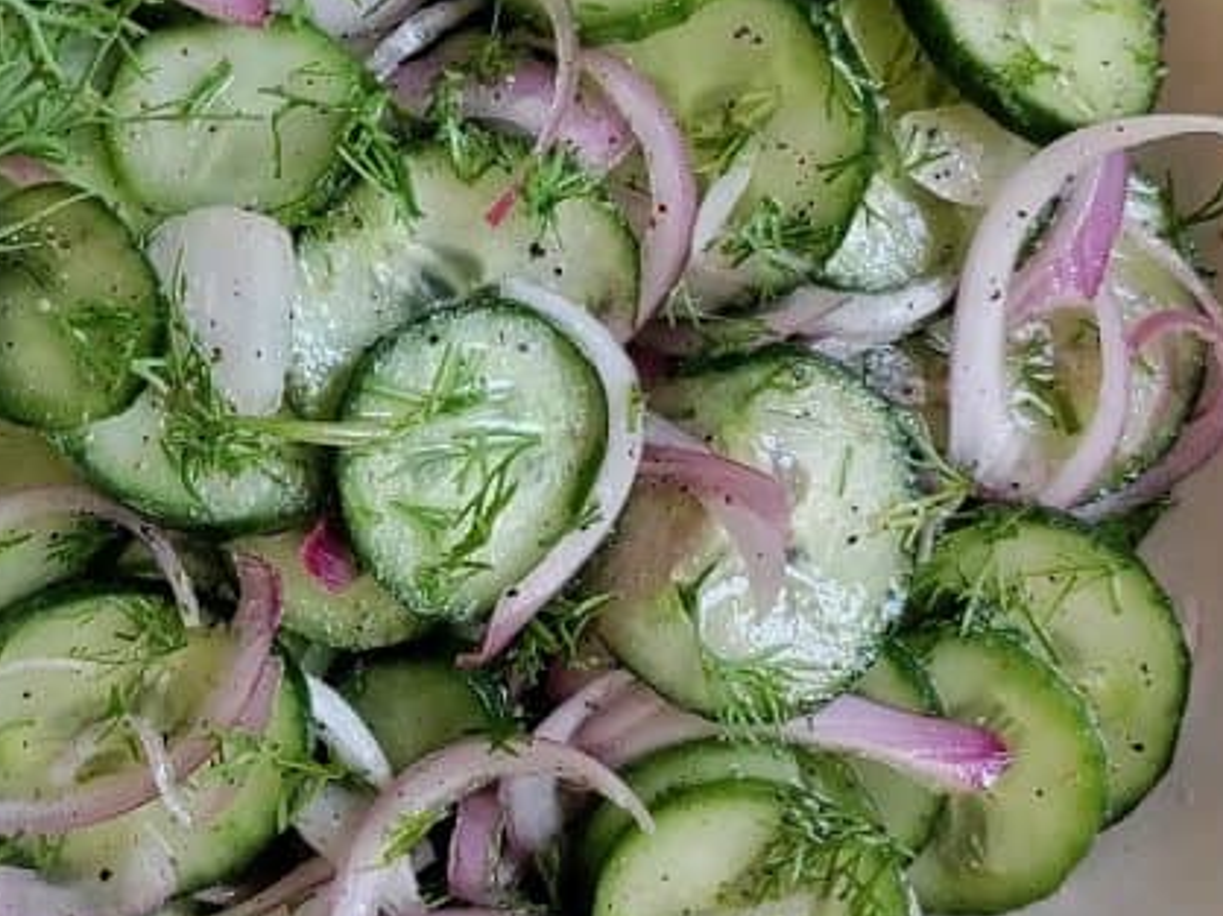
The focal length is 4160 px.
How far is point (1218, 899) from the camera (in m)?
0.46
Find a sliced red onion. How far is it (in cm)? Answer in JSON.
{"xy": [112, 788], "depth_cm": 45.7}
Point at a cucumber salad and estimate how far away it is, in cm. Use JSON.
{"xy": [519, 352], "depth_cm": 44.2}
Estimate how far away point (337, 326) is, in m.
0.45
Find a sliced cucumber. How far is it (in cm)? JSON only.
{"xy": [826, 545], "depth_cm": 45.1}
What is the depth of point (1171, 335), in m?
0.47
